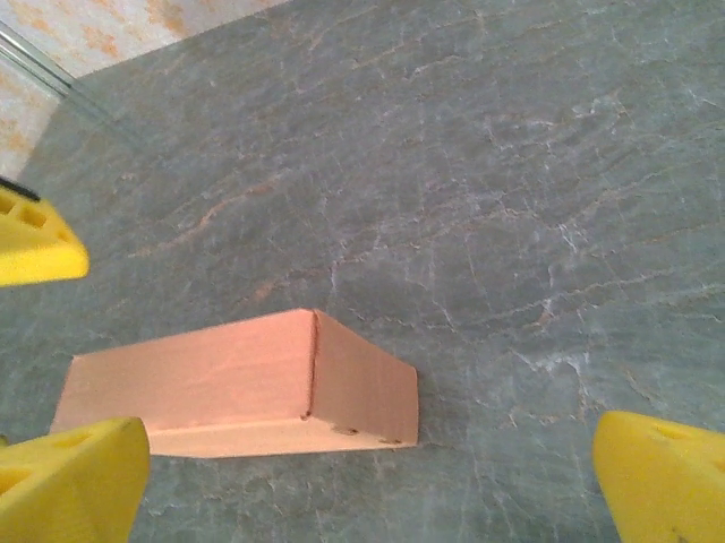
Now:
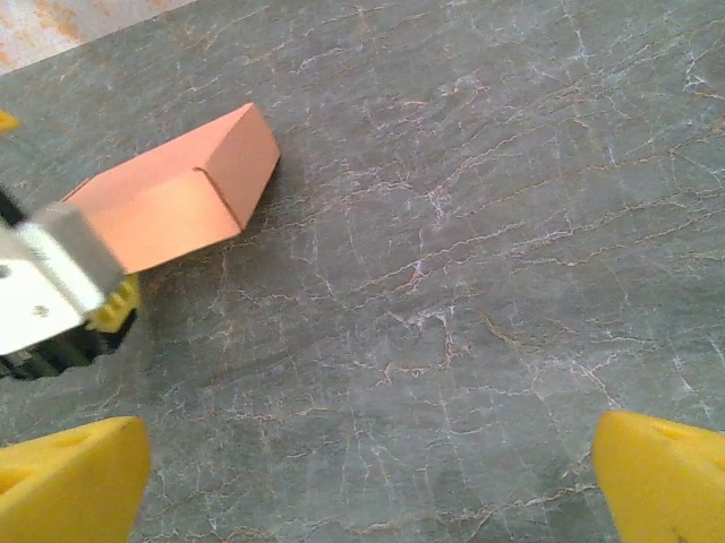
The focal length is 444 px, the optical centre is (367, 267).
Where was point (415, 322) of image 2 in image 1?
[543, 366]
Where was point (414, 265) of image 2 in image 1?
[542, 303]
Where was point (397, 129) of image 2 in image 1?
[523, 151]
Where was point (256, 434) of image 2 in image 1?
[369, 459]
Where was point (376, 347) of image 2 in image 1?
[500, 387]
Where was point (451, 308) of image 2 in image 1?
[585, 355]
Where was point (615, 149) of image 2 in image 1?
out of view
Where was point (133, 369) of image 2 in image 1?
hidden
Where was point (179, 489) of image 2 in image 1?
[290, 502]
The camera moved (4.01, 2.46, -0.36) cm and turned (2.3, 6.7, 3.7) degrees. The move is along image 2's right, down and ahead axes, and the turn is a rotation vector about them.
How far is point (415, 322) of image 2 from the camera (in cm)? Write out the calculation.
Match in image 1: (543, 366)
Lens distortion: small
Without the rotation = (543, 366) rotated by (-2.3, -6.7, -3.7) degrees = (493, 371)
Disparity in x = 493 - 415 = 78 px
Pixels from centre = 493 - 367 = 126 px
Depth = (focal length * move right - pixels from centre * move ahead) / disparity = (444 * 4.01 - 126 * (-0.36)) / 78 = (1780.44 - (-45.36)) / 78 = 1825.8 / 78 = 23.4 cm
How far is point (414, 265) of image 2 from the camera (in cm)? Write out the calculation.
Match in image 1: (542, 303)
Lens distortion: small
Without the rotation = (542, 303) rotated by (-2.3, -6.7, -3.7) degrees = (487, 310)
Disparity in x = 487 - 414 = 73 px
Pixels from centre = 487 - 367 = 120 px
Depth = (focal length * move right - pixels from centre * move ahead) / disparity = (444 * 4.01 - 120 * (-0.36)) / 73 = (1780.44 - (-43.2)) / 73 = 1823.64 / 73 = 25.0 cm
